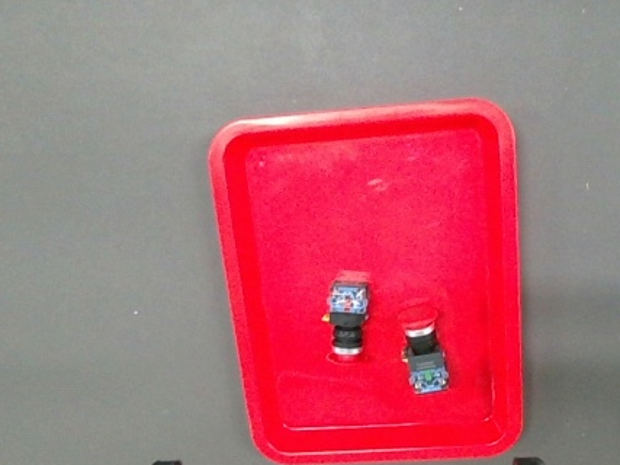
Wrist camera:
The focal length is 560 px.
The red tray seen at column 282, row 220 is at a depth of 52.7cm.
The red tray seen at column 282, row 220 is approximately 26.9cm in width.
